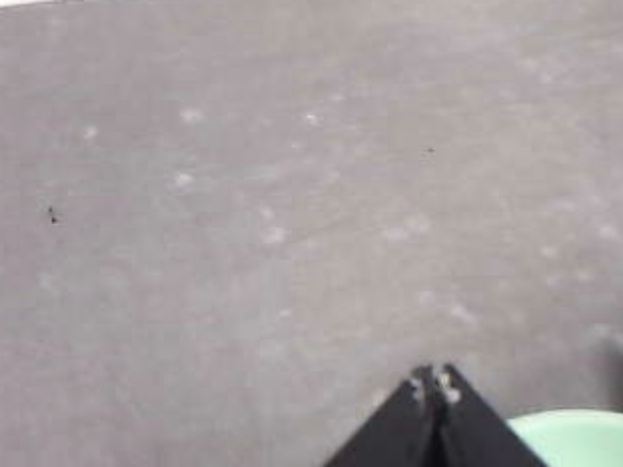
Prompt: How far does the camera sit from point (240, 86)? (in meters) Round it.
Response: 0.67 m

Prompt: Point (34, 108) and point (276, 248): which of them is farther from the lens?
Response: point (34, 108)

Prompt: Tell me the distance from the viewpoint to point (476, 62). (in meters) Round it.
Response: 0.69 m

